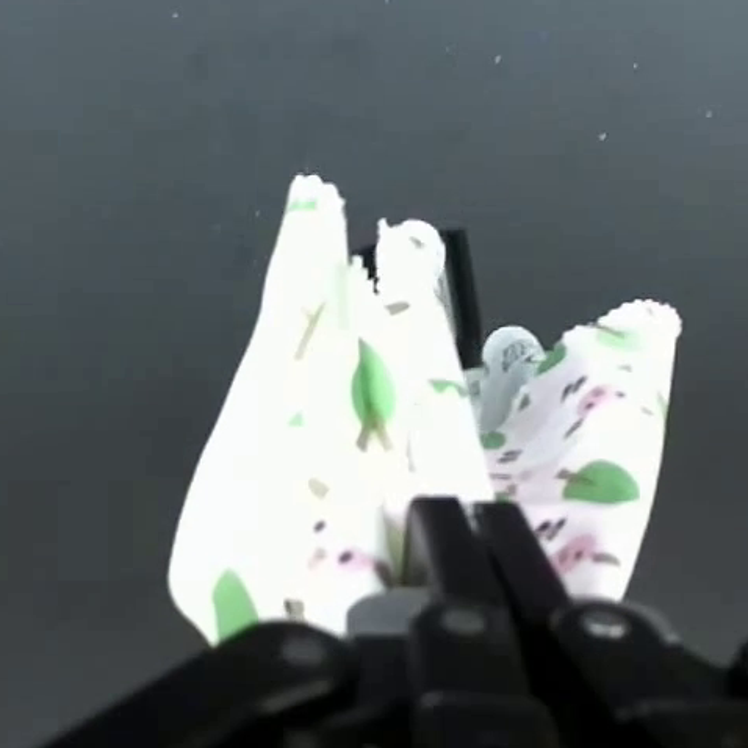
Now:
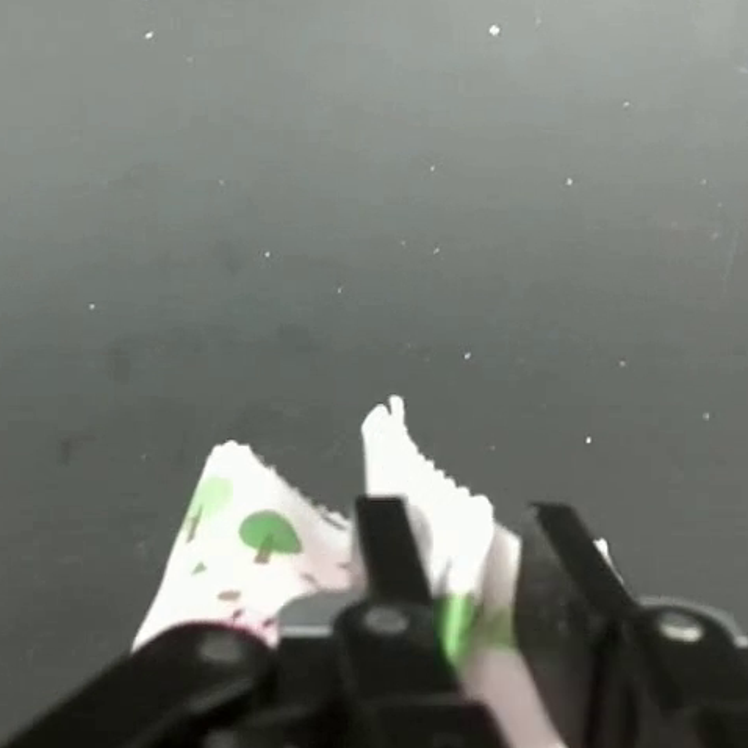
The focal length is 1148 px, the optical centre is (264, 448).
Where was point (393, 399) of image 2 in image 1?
[432, 99]
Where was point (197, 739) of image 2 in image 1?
on the gripper
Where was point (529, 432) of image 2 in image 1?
[551, 129]
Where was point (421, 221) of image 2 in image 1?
out of view
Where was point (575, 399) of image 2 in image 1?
[592, 99]
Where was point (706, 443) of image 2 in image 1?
[709, 139]
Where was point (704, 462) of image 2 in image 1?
[707, 156]
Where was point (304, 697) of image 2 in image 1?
on the gripper
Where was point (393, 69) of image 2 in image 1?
out of view
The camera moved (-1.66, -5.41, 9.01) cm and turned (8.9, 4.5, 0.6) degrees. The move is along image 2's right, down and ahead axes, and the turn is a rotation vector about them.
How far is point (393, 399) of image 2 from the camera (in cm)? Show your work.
In image 1: (432, 99)
Lens distortion: small
With the camera's turn undone = (432, 99) rotated by (-8.9, -4.5, -0.6) degrees = (334, 287)
Disparity in y = 287 - 399 = -112 px
Pixels from centre = 287 - 448 = -161 px
Depth = (focal length * move down - pixels from centre * move ahead) / disparity = (1148 * (-5.41) - (-161) * 9.01) / (-112) = (-6210.68 - (-1450.61)) / (-112) = -4760.07 / (-112) = 42.5 cm
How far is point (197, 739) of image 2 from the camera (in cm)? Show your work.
In image 1: it moves with the camera, so can't triangulate
Depth by eye ~ 11.0 cm
